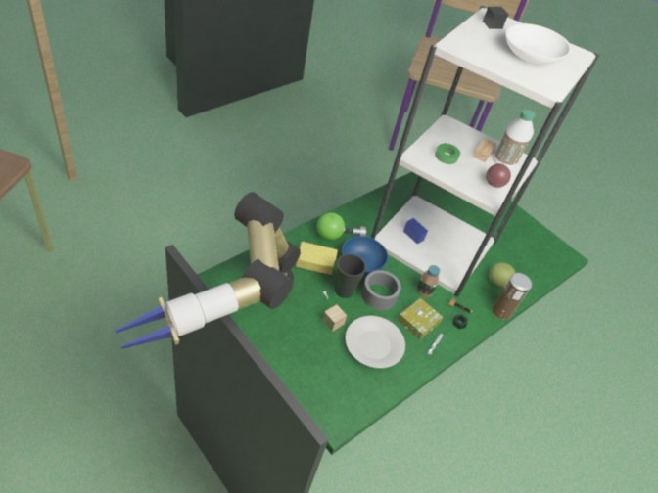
Looking at this photo, what's the depth of the spot at pixel <380, 283> in metres? Number only.
1.55
At what distance from the camera does the box @ <419, 319> appear in metres? Number only.
1.46
How far is the box @ <419, 319> to the bottle @ <428, 282> in metres? Number only.
0.10
How far into the scene is the plate @ <375, 341>, counting from the camera in metres? Number only.
1.42
What distance is the cup @ <349, 282> from the camera at in metres? Number only.
1.44
From this vantage point, how far off is the spot at pixel <446, 78> in metres? Number only.
2.80
